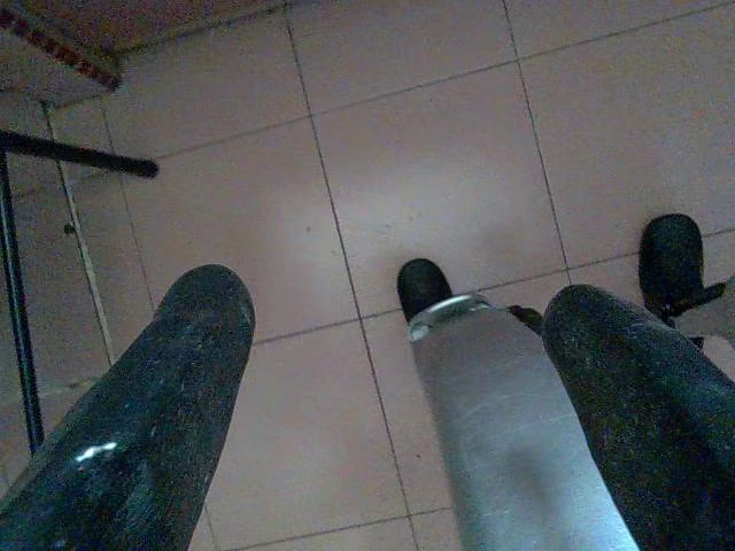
Operator: In this image, which is closer: pixel (123, 499) or pixel (561, 265)?
Robot: pixel (123, 499)
Operator: the depth at the tiled floor @ (436, 150)? Measure in millimetres. Digits only.
Robot: 642
Operator: How far is pixel (434, 77) from me, looking through this camera? Measure in millimetres. Digits only.
Robot: 632
